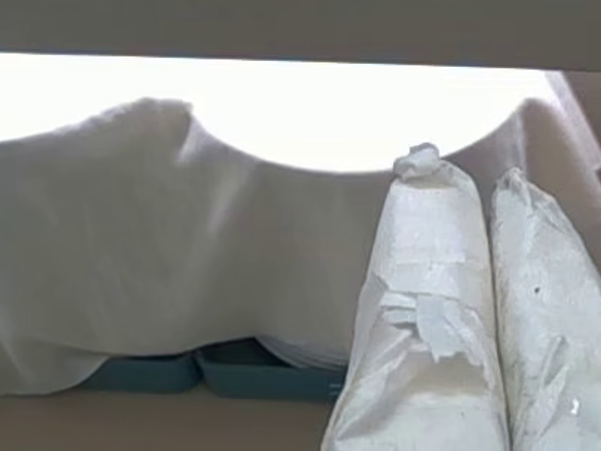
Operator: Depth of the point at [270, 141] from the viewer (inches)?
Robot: That's 24.1 in.
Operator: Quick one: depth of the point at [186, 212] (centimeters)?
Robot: Close to 65.2 cm.
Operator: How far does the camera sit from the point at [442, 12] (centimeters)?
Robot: About 40.0 cm from the camera.
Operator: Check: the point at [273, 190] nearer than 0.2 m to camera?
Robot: nope
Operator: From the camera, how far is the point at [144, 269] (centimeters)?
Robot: 68.8 cm, roughly.
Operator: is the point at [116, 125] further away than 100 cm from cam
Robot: nope
